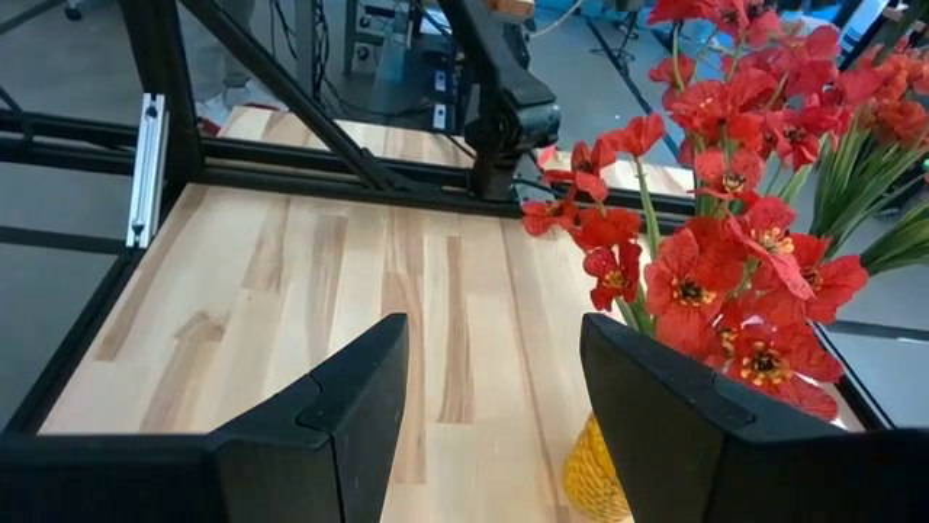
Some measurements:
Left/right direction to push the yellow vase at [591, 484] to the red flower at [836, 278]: right.
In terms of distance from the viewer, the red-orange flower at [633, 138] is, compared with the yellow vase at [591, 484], closer.
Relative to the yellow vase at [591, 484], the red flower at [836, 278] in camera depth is closer.
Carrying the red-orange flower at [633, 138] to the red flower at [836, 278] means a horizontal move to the right in the frame.
